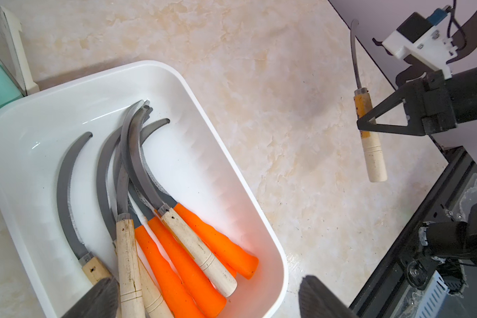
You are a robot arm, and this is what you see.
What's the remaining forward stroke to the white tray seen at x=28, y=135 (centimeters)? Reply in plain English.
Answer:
In the pointing direction, the distance still to close between the jaws and the white tray seen at x=28, y=135 is 21.0cm.
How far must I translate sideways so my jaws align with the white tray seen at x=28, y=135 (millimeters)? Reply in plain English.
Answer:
To be in line with the white tray seen at x=28, y=135, the fingertips should slide 222mm left.
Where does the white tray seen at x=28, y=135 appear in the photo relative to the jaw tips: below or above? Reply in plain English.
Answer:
In the photo, the white tray seen at x=28, y=135 is above the jaw tips.
